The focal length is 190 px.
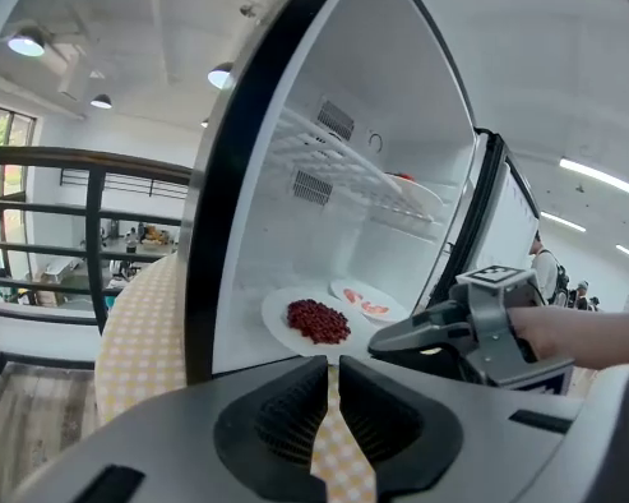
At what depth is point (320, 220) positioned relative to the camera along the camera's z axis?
0.413 metres

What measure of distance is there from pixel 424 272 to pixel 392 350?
0.242 m

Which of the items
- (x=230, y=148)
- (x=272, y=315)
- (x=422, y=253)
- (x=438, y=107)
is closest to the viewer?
(x=230, y=148)

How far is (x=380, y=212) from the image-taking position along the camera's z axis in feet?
1.471

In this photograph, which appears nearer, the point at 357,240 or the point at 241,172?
the point at 241,172

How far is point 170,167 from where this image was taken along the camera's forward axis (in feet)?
2.213

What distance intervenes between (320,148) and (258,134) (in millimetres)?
112

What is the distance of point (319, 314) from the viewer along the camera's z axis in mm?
242

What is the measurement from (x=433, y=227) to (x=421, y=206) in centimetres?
8.0

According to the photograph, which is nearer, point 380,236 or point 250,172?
point 250,172

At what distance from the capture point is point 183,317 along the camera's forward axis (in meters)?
0.118

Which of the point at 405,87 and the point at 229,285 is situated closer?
the point at 229,285

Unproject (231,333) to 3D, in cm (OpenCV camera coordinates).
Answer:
(-8.7, 8.4, 18.4)

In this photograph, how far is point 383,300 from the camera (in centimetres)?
37.8

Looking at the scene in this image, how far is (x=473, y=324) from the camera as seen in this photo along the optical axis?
0.399ft

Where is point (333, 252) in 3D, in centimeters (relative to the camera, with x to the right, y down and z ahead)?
(4.6, 0.1, 46.2)

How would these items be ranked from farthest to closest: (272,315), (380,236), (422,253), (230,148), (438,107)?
(380,236), (422,253), (438,107), (272,315), (230,148)

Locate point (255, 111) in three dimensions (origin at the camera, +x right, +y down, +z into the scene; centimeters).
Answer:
(-3.4, -7.9, 9.4)

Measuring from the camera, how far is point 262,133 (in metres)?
0.101

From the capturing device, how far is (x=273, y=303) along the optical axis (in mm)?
248

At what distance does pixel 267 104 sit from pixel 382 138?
42.1cm

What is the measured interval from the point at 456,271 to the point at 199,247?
409mm

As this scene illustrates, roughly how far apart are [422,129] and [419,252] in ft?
0.870
